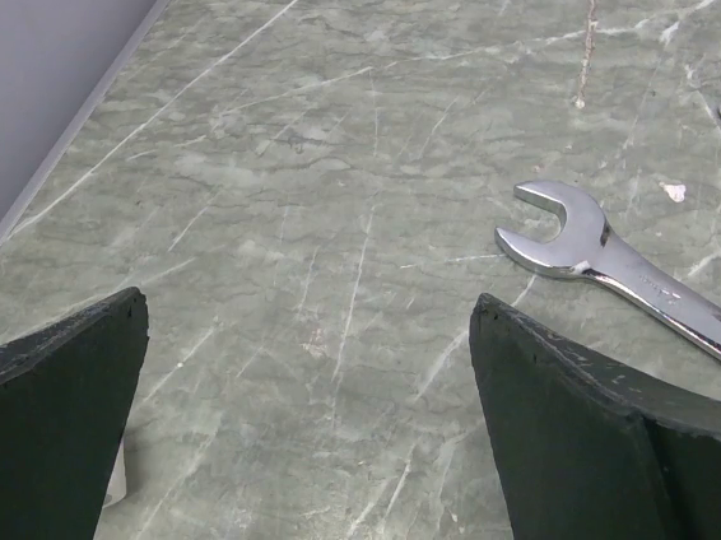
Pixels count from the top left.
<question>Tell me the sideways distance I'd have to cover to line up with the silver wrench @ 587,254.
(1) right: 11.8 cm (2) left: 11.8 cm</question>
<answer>(1)</answer>
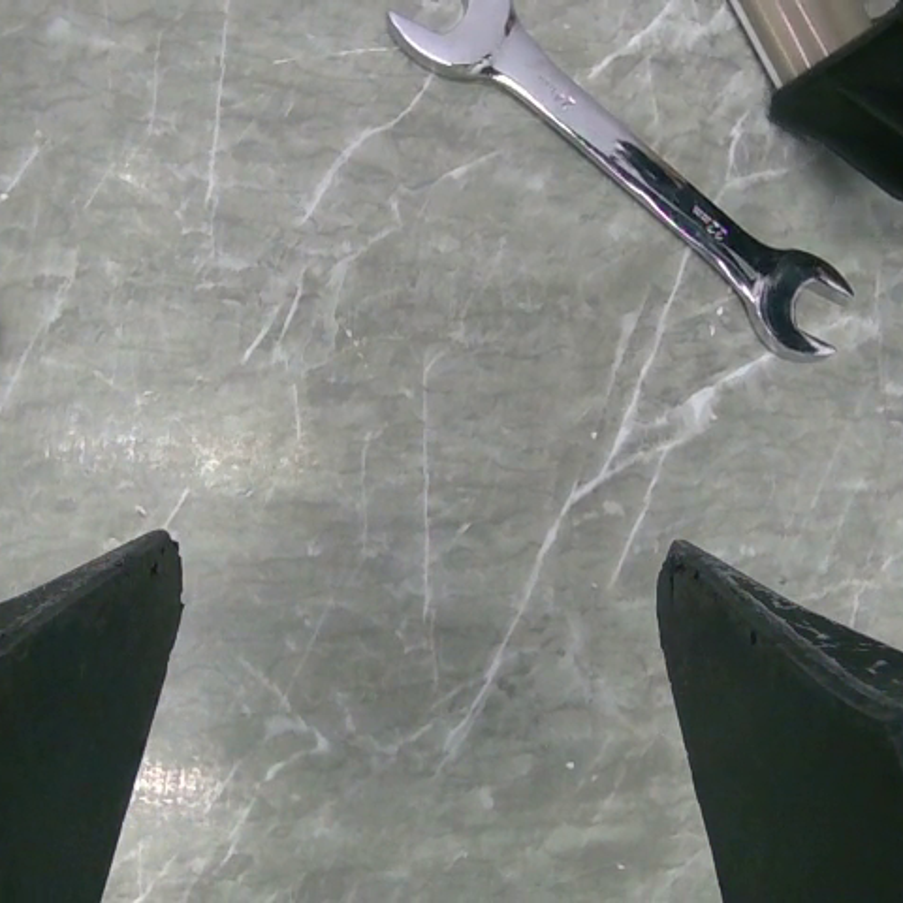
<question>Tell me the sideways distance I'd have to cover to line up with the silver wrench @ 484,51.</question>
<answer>Right: 1.6 cm</answer>
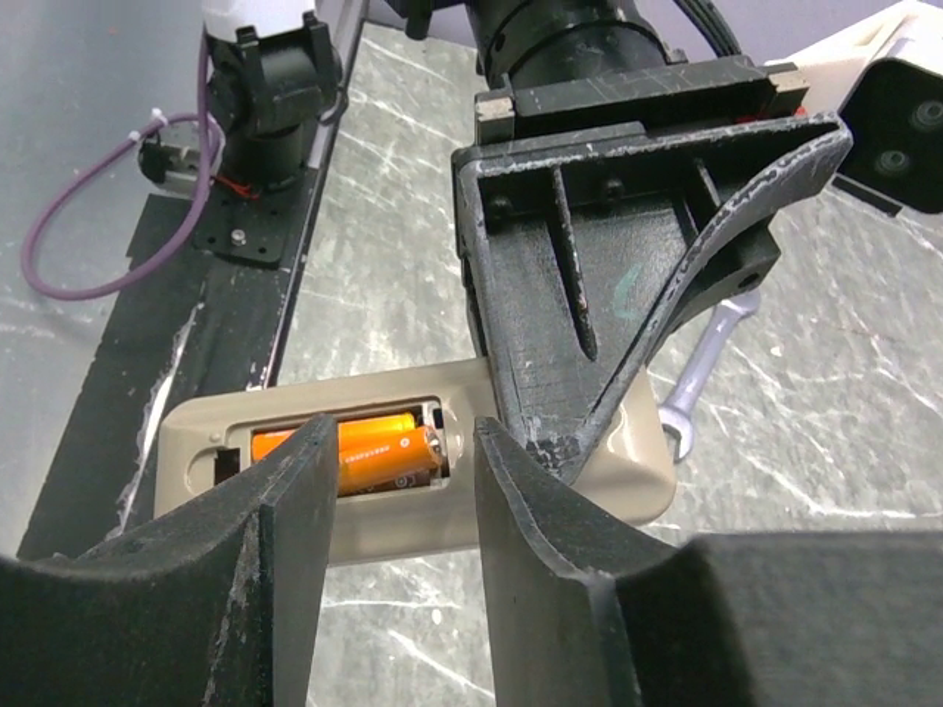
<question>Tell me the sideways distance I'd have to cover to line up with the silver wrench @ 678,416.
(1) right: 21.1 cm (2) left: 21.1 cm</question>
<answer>(1)</answer>
